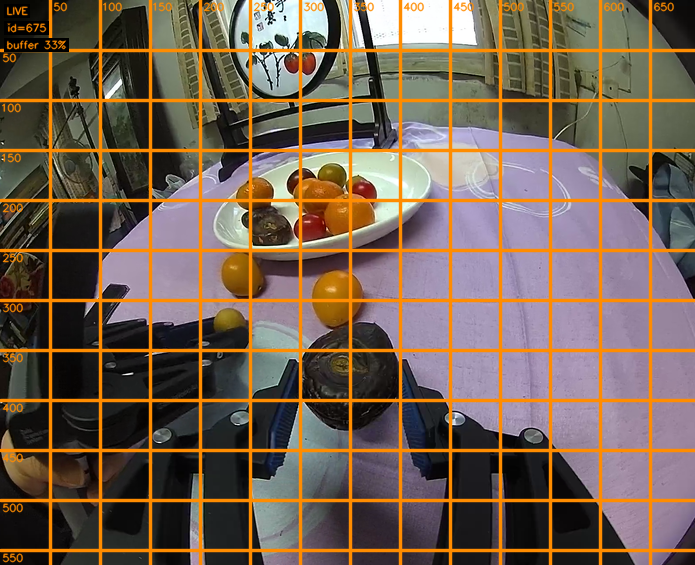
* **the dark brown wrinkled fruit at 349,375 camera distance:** 0.104 meters.
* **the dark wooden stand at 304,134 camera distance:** 0.487 meters.
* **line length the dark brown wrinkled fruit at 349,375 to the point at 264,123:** 1.343 meters.
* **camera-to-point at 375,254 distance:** 0.247 meters.
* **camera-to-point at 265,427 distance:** 0.073 meters.
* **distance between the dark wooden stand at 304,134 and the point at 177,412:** 0.529 meters.
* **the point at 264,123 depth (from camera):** 1.105 meters.
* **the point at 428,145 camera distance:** 0.415 meters.
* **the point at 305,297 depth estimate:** 0.222 meters.
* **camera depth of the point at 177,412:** 0.094 meters.
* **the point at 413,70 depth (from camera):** 0.779 meters.
